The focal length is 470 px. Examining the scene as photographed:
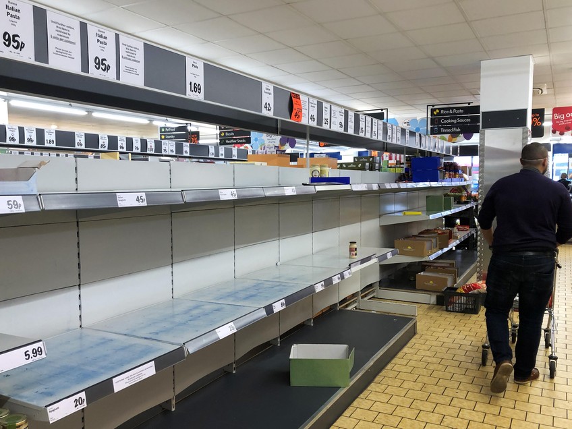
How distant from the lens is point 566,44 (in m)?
6.10

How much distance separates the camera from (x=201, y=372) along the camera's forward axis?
10.3ft

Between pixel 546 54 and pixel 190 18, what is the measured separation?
4.87 m

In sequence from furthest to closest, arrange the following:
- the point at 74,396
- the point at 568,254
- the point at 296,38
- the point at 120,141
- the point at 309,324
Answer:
the point at 568,254 > the point at 120,141 > the point at 296,38 > the point at 309,324 > the point at 74,396

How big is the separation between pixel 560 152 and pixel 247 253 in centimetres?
2254

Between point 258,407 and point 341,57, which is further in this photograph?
point 341,57

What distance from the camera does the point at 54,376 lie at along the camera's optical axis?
177 centimetres

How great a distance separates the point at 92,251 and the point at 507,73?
250 inches

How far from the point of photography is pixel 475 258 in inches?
342

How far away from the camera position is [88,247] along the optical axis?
242 centimetres

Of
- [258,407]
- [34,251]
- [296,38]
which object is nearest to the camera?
[34,251]

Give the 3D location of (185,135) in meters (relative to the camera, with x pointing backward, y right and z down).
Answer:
(-13.32, -2.82, -2.21)

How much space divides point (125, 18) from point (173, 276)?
379cm

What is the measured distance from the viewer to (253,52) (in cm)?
671

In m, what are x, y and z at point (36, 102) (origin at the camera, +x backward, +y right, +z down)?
(-10.43, -5.49, -2.46)

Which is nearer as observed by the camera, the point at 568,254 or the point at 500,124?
the point at 500,124

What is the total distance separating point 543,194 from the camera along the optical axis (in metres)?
3.38

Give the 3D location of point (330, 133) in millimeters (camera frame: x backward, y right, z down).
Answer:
(-5548, 527, -955)

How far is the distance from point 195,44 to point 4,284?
5073mm

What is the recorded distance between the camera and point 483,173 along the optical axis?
650 centimetres

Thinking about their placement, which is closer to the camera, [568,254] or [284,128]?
[284,128]

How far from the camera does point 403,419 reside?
3052 mm

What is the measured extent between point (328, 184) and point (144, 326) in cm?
198
